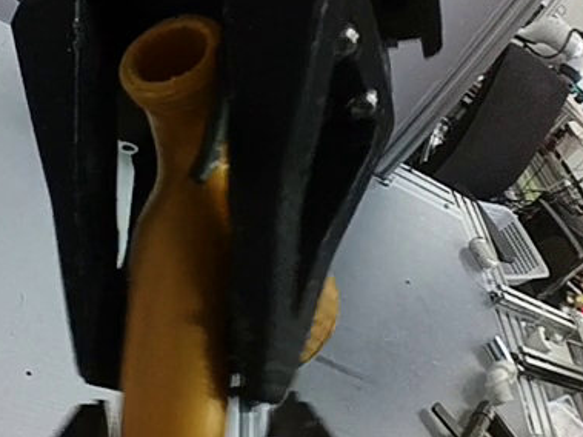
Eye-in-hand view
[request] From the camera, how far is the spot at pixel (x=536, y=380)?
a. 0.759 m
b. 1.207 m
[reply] a
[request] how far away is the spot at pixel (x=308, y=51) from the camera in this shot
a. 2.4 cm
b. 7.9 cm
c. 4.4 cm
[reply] b
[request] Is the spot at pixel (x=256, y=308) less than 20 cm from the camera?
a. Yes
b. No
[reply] a
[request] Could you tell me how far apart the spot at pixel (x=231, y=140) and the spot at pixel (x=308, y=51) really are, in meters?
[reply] 0.019 m
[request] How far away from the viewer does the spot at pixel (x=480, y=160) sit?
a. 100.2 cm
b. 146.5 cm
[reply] b
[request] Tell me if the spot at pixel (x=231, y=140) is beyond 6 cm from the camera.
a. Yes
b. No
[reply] a
